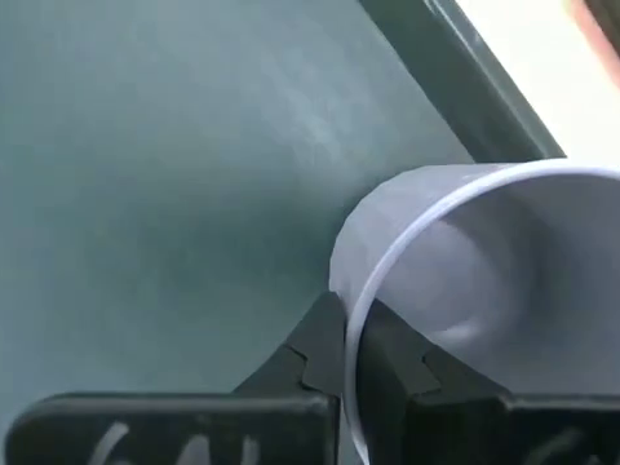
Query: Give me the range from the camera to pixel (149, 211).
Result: Approx. 17.8 centimetres.
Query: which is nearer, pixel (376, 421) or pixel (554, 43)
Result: Pixel (376, 421).
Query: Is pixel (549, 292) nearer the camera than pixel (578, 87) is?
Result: Yes.
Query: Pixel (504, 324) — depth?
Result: Approx. 16.4 centimetres.
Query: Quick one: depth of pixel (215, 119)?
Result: Approx. 17.3 centimetres.
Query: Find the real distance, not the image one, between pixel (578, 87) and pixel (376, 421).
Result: Approx. 17.6 centimetres.
